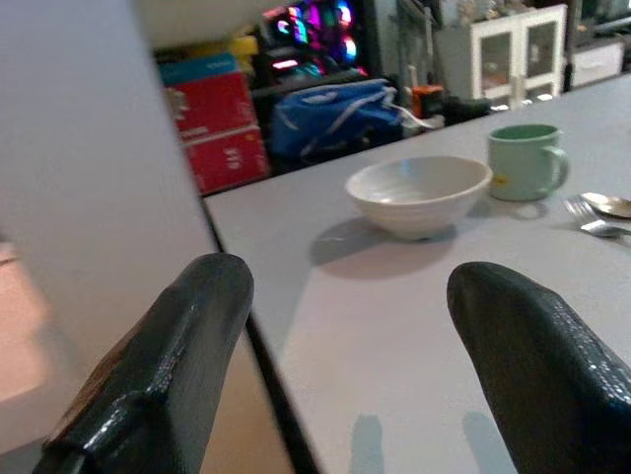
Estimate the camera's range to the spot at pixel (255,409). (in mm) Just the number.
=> 276
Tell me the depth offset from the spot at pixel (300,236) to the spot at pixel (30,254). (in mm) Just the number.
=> -309
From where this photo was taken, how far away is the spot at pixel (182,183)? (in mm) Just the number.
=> 205
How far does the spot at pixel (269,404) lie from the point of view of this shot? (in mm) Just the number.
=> 283
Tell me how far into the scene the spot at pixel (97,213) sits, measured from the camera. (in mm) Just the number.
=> 195
